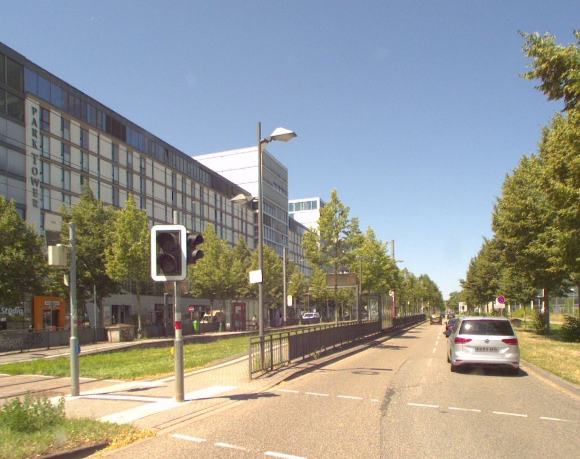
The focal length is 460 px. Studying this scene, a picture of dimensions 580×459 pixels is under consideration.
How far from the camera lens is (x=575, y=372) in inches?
461

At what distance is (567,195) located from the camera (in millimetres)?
19353

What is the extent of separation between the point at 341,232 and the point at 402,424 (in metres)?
15.5

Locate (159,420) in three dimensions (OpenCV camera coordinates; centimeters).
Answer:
(-190, 270, 614)

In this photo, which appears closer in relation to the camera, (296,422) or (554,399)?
(296,422)

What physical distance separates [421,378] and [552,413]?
4.48 metres

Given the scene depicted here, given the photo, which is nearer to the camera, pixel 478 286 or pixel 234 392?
pixel 234 392

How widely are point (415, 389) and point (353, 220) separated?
525 inches

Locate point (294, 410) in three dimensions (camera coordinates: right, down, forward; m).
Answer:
(0.06, 3.00, 7.33)

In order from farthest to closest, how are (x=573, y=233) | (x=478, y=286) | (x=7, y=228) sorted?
(x=478, y=286) → (x=7, y=228) → (x=573, y=233)

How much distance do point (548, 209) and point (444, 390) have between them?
1974 cm

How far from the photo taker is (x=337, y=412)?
720cm

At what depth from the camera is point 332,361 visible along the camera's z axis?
14.8 meters

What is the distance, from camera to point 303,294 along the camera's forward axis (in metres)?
52.7

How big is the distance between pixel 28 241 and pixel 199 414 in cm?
3071

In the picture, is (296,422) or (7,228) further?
(7,228)

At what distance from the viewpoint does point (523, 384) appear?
10.8 meters

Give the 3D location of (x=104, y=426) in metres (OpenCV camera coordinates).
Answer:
(-2.32, 2.39, 5.24)

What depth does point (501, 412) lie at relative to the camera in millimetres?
7357

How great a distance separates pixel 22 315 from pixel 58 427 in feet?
155

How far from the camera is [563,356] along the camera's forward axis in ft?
53.2

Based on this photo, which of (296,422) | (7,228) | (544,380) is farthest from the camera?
(7,228)

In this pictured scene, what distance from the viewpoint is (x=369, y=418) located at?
6961 mm
